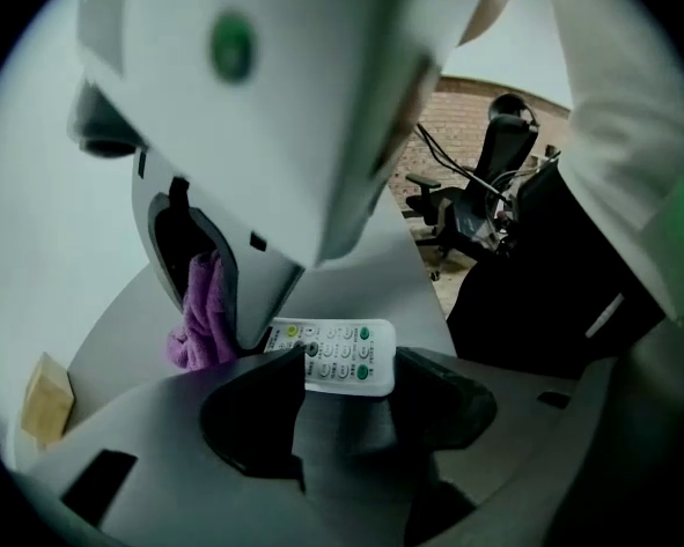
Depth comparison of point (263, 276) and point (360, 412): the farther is point (360, 412).
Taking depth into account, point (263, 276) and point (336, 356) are 6.6 centimeters apart.
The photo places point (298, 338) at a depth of 12.1 centimeters.
